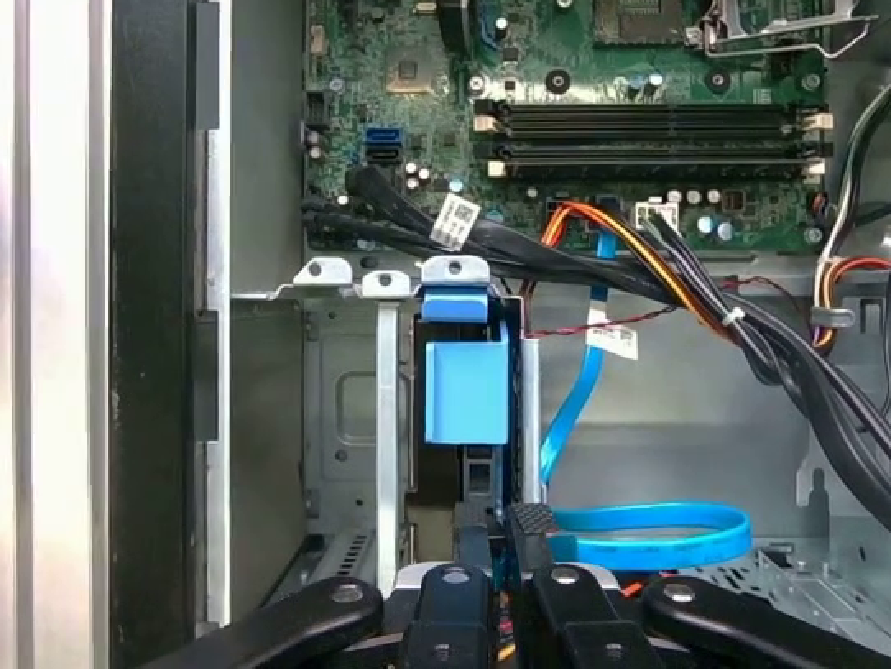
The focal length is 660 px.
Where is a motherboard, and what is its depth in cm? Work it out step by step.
Location: (528, 45)
Endpoints: (306, 66), (822, 66)
Span in pixels = 822 - 306 = 516 px
Real span ≈ 24.2 cm
Distance from the camera = focal length * real span / span in pixels = 660 * 24.2 / 516 = 31.0 cm
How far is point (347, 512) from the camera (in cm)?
32.1
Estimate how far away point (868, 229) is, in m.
0.310
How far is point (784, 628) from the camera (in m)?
0.100
